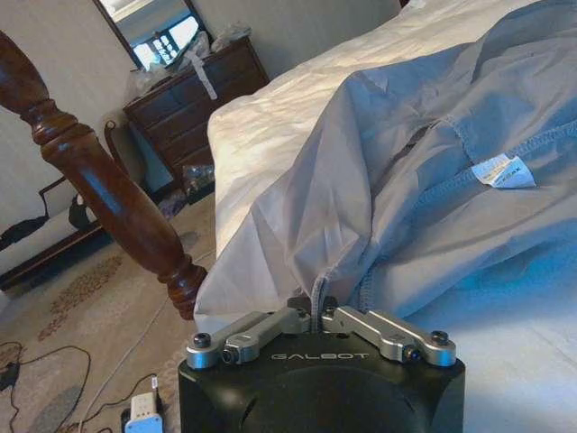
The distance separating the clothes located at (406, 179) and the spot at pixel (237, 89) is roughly 9.8 feet.
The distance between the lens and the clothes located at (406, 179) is 0.8 feet.
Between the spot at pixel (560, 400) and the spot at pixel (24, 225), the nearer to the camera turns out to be the spot at pixel (560, 400).
